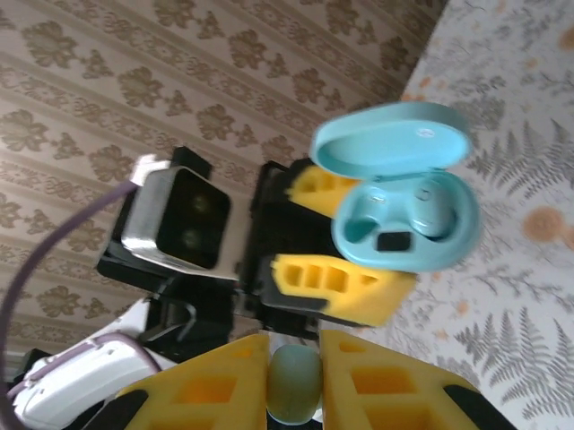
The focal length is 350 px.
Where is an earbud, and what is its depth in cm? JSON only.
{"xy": [429, 206], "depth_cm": 12.7}
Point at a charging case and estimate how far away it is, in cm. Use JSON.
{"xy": [395, 145], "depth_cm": 13.5}
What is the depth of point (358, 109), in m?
0.734
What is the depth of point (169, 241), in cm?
15.4
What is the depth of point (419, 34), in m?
0.726
